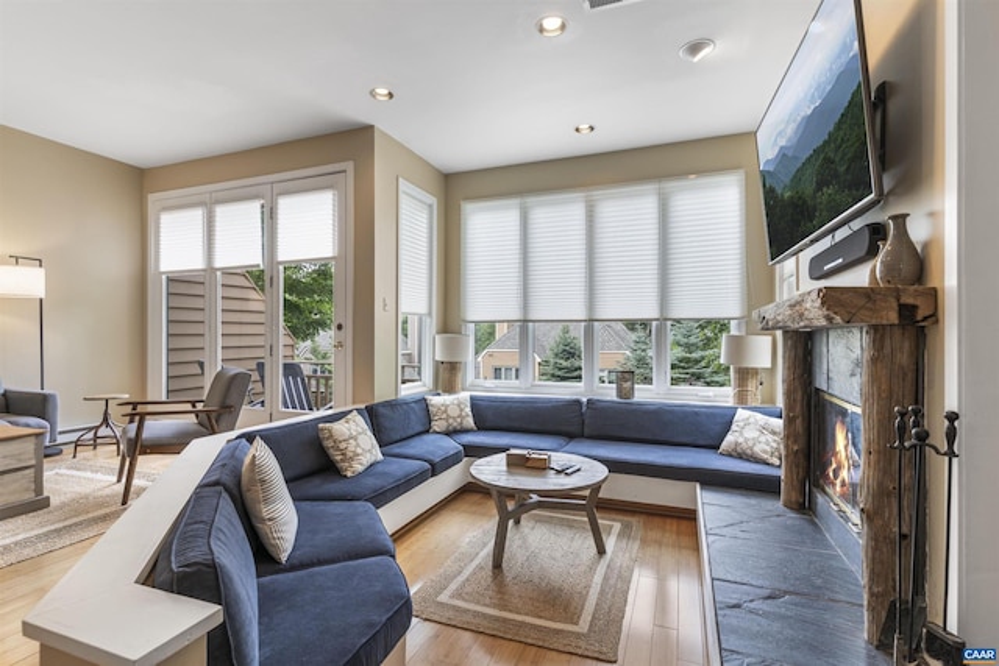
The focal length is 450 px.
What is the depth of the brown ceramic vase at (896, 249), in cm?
138.0
